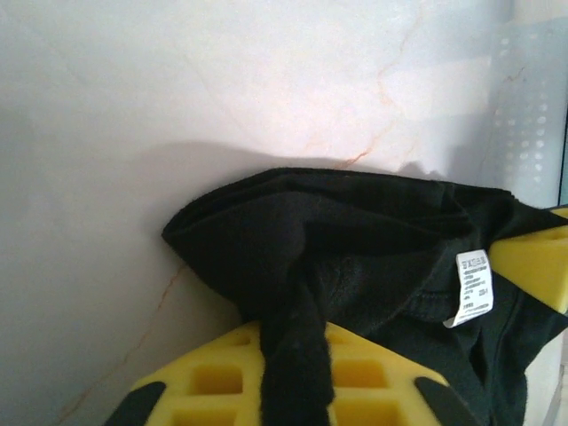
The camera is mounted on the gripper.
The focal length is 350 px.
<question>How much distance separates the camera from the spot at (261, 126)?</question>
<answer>91mm</answer>
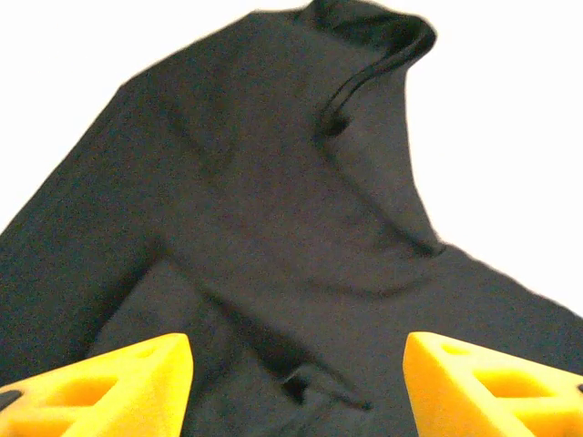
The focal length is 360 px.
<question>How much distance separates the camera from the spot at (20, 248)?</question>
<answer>155mm</answer>
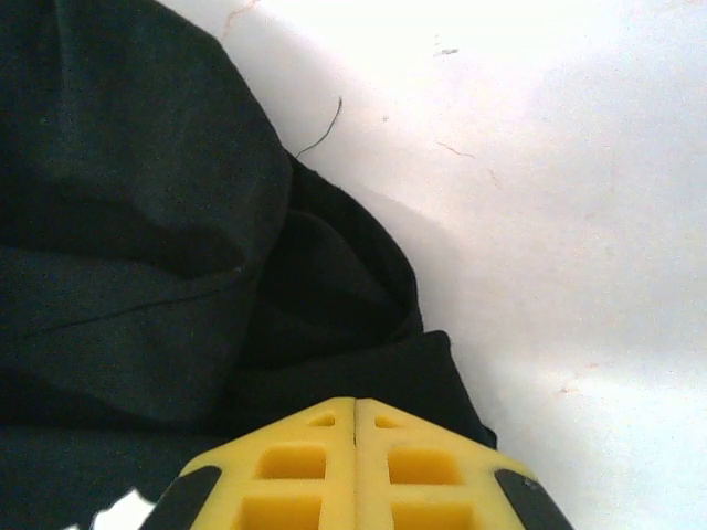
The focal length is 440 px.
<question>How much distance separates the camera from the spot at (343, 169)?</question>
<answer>150mm</answer>
